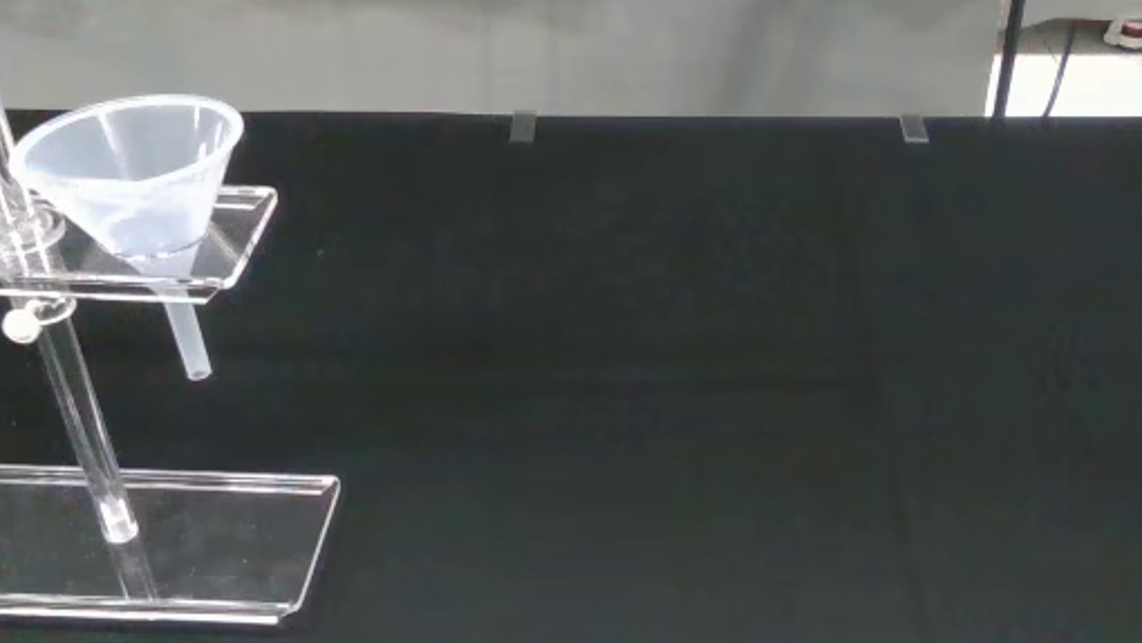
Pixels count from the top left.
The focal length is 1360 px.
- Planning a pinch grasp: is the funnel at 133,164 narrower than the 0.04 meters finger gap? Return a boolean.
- False
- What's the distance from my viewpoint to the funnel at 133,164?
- 56.6 centimeters
